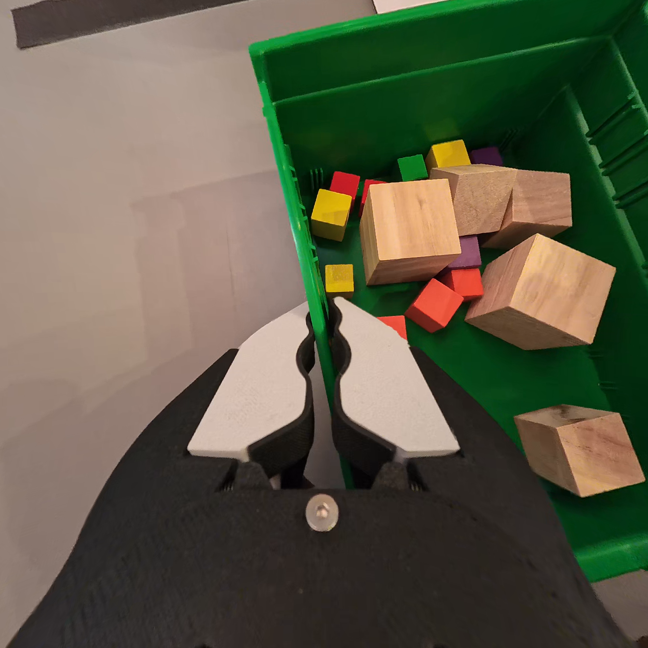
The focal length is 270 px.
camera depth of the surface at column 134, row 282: 21.7 centimeters
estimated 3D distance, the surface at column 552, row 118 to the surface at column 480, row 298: 13.7 centimeters
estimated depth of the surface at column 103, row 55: 25.1 centimeters
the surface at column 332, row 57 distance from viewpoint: 13.6 centimeters
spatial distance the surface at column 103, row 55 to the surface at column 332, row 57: 26.3 centimeters
